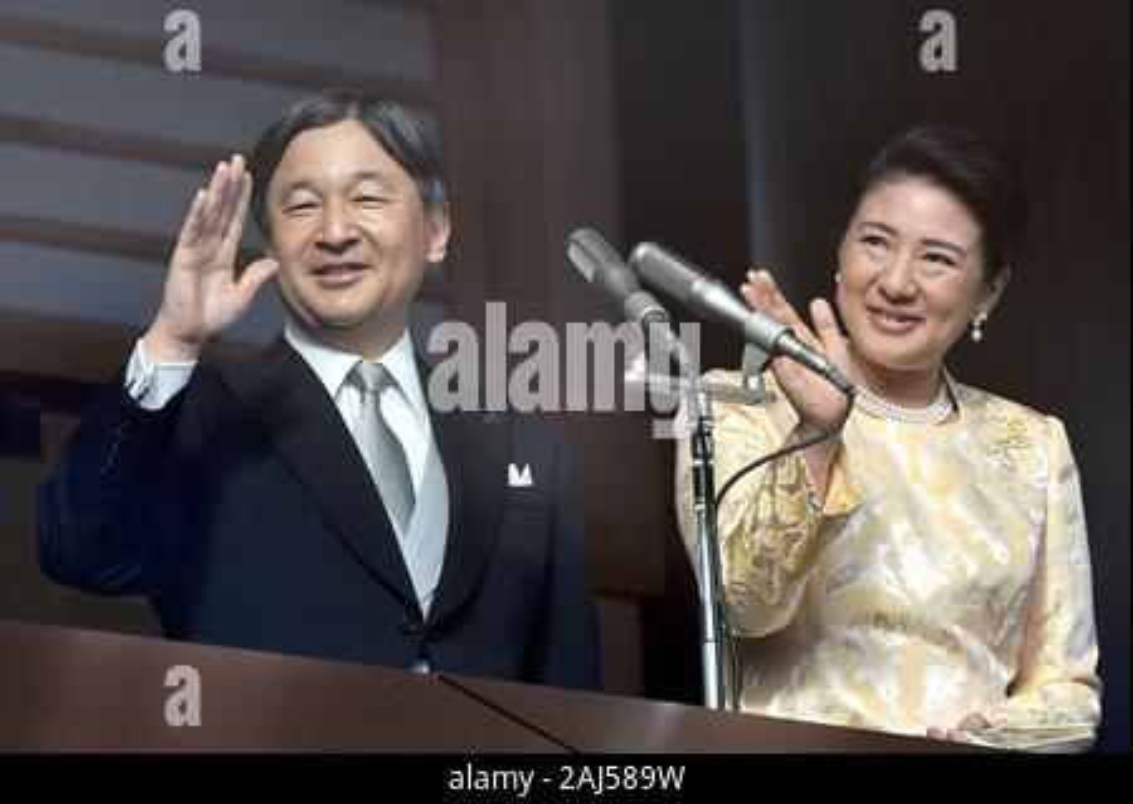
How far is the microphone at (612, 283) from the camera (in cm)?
630.8
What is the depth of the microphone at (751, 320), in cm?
598.7
